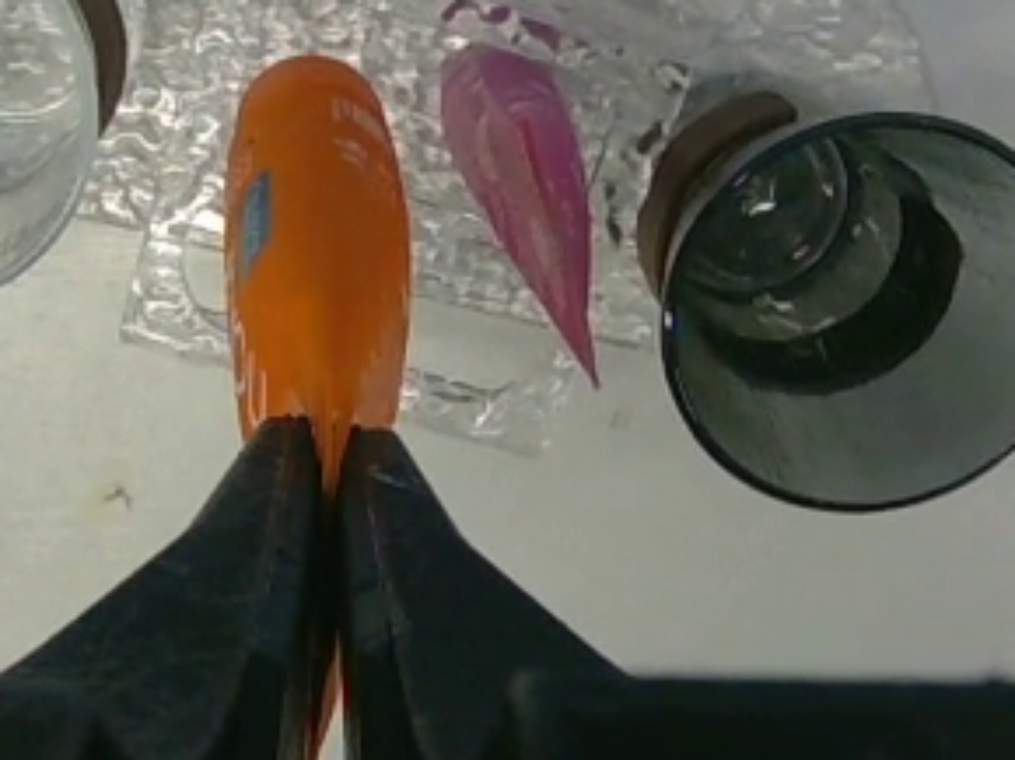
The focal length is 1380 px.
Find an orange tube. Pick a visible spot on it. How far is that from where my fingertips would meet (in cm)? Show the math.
Where the fingertips would meet: pixel (322, 452), depth ≈ 14.9 cm
Orange tube: pixel (313, 253), depth ≈ 18.0 cm
Forward = object depth − fingertip depth = 18.0 − 14.9 = 3.1 cm
Right of the fingertips ≈ -0.2 cm
Down from the fingertips ≈ -2.2 cm
Straight-line distance = √(forward² + right² + down²) = √(3.1² + (-0.2)² + (-2.2)²) = 3.8 cm
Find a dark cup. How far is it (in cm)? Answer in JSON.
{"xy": [866, 306], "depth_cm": 33.7}
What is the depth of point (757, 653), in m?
0.422
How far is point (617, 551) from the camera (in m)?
0.413
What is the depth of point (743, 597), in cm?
41.6
